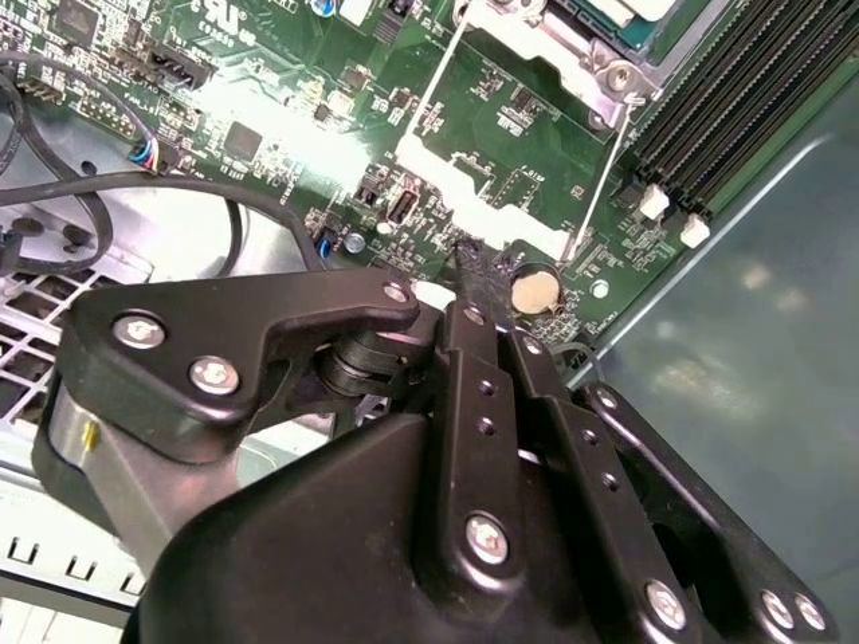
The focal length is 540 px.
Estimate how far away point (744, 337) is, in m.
0.170
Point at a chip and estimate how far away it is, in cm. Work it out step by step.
Location: (243, 141)
Opposite edges: (226, 134), (256, 149)
Apparent size = √((256 − 226)² + (149 − 134)²) = 34 px
True size ≈ 1.1 cm
Distance = focal length × true size ÷ apparent size = 540 × 1.1 ÷ 34 = 17.5 cm
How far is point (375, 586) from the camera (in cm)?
5.9
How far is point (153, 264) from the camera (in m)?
0.227
